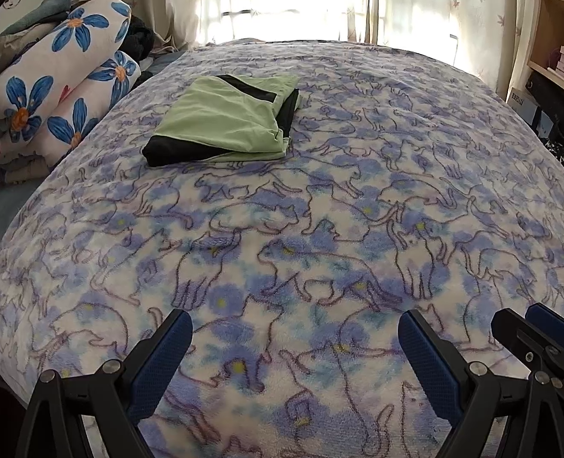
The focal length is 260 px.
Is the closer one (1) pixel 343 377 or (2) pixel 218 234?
(1) pixel 343 377

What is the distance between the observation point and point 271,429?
6.46 inches

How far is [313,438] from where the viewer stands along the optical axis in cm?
15.7

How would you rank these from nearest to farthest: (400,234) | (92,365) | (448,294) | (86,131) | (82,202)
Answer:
(92,365) → (448,294) → (400,234) → (82,202) → (86,131)

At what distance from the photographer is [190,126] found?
0.459m

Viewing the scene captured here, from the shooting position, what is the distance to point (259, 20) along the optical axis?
107.0 centimetres

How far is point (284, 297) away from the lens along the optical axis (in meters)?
0.260

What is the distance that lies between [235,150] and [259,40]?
1.141m

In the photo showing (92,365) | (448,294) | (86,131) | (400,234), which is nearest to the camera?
(92,365)

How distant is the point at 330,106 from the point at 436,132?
0.250 metres

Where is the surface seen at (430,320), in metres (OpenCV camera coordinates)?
(0.155, 0.095, 0.231)

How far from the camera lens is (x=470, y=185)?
38.5 cm

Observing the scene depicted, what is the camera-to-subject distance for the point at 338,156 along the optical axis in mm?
427

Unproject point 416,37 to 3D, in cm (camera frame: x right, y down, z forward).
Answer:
(67.9, -101.5, 96.0)

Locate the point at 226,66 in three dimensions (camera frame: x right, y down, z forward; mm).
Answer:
(-195, -565, 769)

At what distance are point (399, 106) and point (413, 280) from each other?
492 millimetres

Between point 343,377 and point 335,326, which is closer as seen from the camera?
point 343,377

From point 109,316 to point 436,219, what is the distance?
443mm

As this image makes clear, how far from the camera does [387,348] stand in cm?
21.6

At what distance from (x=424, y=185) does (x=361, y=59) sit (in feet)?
2.383

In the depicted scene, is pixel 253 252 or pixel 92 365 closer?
pixel 92 365

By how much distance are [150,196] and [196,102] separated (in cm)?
27.0

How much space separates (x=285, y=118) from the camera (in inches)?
18.06
